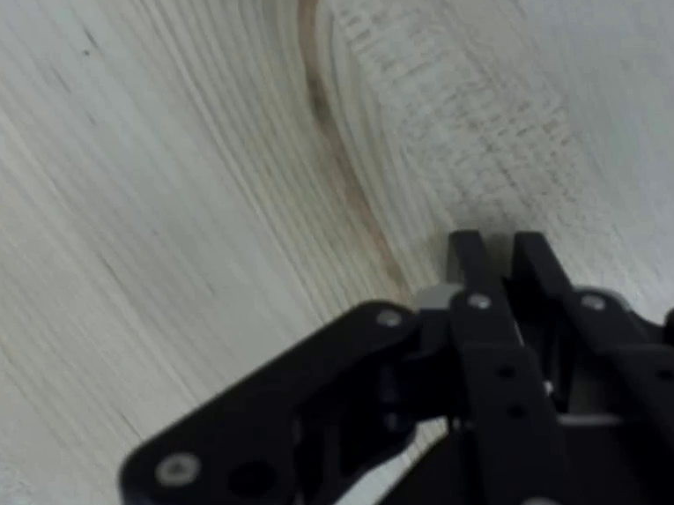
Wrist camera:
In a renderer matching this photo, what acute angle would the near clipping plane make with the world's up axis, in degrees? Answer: 72
